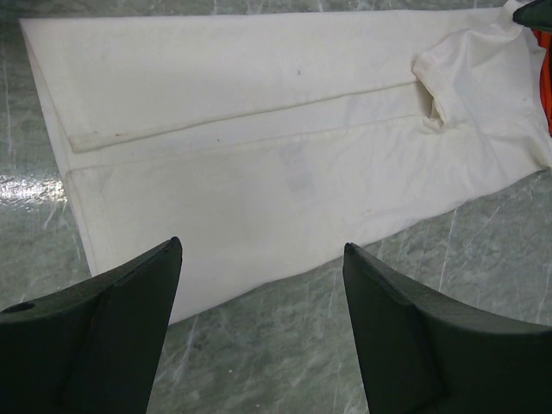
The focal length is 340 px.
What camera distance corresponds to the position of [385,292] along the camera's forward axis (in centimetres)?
9.3

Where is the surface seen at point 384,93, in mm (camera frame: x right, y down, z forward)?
(129, -136, 396)

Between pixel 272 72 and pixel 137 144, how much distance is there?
0.150 metres

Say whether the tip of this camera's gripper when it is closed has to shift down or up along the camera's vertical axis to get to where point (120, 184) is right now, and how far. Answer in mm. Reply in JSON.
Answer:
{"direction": "up", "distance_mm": 38}

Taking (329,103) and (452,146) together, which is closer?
(329,103)

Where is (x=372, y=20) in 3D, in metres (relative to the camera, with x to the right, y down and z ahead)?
(0.116, -0.224, 0.397)

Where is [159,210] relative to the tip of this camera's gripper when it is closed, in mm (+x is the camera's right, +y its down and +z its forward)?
(-90, -16, 132)

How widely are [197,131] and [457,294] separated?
14.82 inches

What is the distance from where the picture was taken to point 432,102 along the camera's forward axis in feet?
1.389

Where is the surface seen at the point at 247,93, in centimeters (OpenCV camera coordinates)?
(-2.6, -11.1, 32.3)

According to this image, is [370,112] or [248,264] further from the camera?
[370,112]

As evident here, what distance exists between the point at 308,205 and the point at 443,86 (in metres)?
0.227

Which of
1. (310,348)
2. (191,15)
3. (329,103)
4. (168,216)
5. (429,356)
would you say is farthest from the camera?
(329,103)

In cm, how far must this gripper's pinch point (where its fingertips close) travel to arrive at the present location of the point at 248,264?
16.4

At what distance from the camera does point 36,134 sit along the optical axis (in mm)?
251

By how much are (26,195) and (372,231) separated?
1.040 feet

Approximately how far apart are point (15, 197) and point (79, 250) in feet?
0.188

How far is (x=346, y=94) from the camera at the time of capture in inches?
14.62

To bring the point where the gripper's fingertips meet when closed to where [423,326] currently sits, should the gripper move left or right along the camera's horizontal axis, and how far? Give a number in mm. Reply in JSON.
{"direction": "right", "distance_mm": 37}

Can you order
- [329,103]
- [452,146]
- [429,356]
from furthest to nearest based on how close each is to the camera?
1. [452,146]
2. [329,103]
3. [429,356]

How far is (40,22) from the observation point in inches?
10.09

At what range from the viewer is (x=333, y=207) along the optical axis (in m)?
0.352

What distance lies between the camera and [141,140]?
0.280 metres

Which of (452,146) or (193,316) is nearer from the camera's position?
(193,316)

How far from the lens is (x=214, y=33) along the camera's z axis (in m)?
0.315

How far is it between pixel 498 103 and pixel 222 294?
1.555ft

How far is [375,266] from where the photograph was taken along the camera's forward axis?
0.377ft
